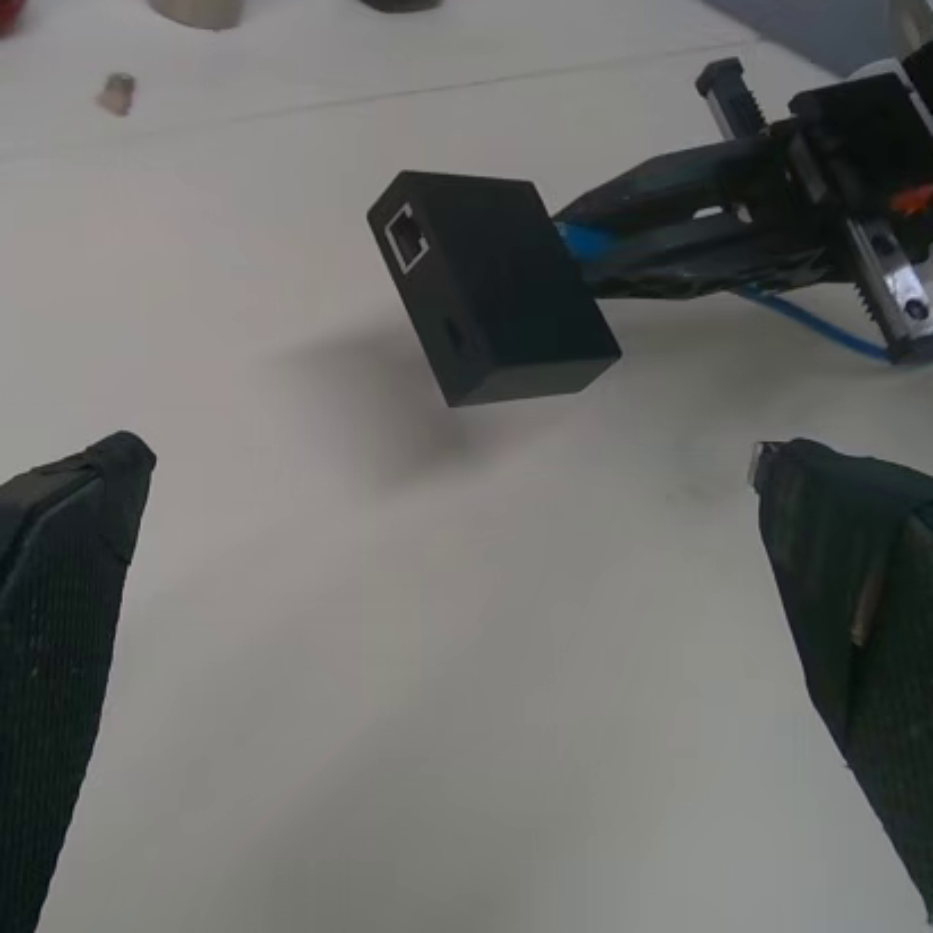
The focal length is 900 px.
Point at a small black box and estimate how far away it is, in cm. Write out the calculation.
Pixel: (492, 284)
Edge pixels: (445, 176), (541, 396)
Span in pixels = √((541 − 445)² + (396 − 176)²) = 240 px
Physical span ≈ 5.8 cm
Distance = focal length × physical span / span in pixels = 900 × 5.8 / 240 = 21.8 cm
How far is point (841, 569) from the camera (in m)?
0.082
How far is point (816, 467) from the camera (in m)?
0.088
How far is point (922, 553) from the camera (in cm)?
7.0
